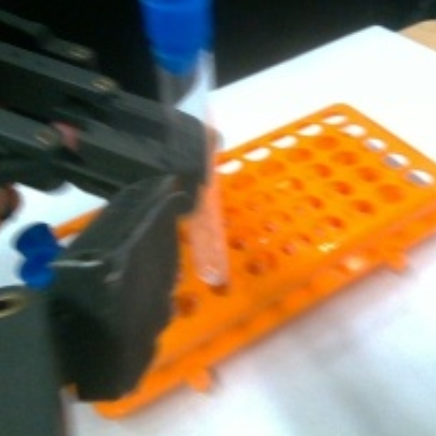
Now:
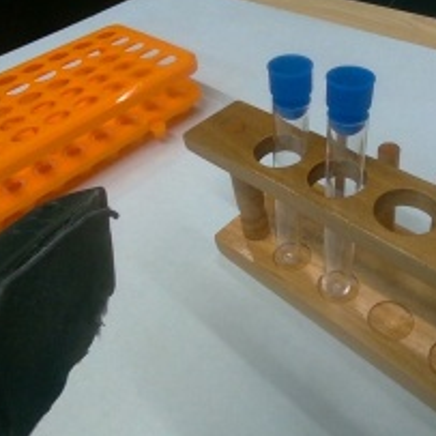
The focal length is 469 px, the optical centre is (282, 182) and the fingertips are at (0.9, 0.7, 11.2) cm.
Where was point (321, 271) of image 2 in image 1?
out of view
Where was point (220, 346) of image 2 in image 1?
out of view
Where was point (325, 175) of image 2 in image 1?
out of view
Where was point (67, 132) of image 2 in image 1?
[310, 267]
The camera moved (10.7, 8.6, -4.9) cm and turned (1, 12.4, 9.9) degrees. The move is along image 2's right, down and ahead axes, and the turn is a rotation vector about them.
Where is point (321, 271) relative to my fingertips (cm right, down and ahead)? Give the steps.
Same point in image 1: out of view, so can't triangulate
Depth ≈ 23.2 cm
Right of the camera = (x − centre x) × depth / focal length = (321 − 282) × 23.2 / 469 = 1.9 cm
Down from the camera = (y − centre y) × depth / focal length = (271 − 182) × 23.2 / 469 = 4.4 cm
Offset = (right, down, depth) − fingertips = (1.9, 4.4, 23.2) − (0.9, 0.7, 11.2) = (1.0, 3.7, 12.0) cm
Would closing now pinch that exact spot? no
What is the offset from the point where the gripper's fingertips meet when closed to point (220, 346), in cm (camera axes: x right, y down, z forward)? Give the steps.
Same point in image 1: out of view, so can't triangulate
Depth ≈ 22.5 cm
Right of the camera = (x − centre x) × depth / focal length = (220 − 282) × 22.5 / 469 = -3.0 cm
Down from the camera = (y − centre y) × depth / focal length = (346 − 182) × 22.5 / 469 = 7.9 cm
Offset = (right, down, depth) − fingertips = (-3.0, 7.9, 22.5) − (0.9, 0.7, 11.2) = (-3.9, 7.2, 11.3) cm
Would closing now pinch that exact spot? no
